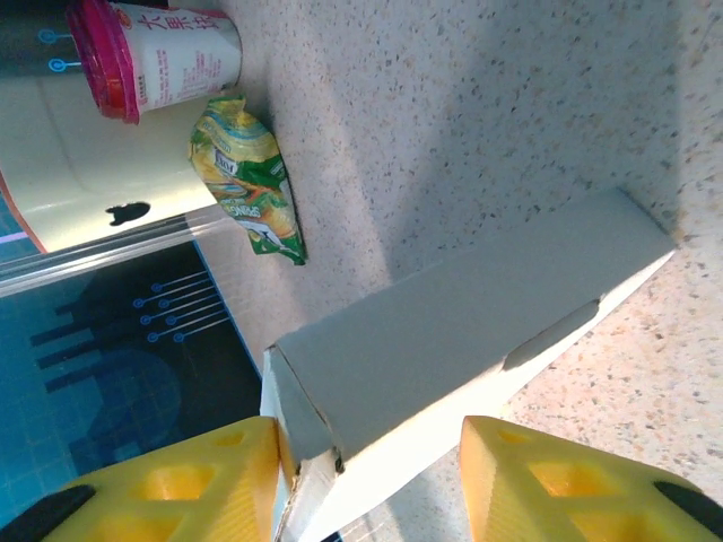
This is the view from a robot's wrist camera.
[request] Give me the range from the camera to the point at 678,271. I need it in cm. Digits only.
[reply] 14.2
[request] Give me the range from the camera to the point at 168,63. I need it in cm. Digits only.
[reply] 33.5
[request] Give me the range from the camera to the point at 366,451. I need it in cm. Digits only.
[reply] 8.2
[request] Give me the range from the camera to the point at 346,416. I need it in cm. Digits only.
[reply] 8.2
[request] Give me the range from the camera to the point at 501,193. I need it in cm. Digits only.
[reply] 19.3
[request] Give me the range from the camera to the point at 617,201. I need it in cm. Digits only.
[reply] 14.6
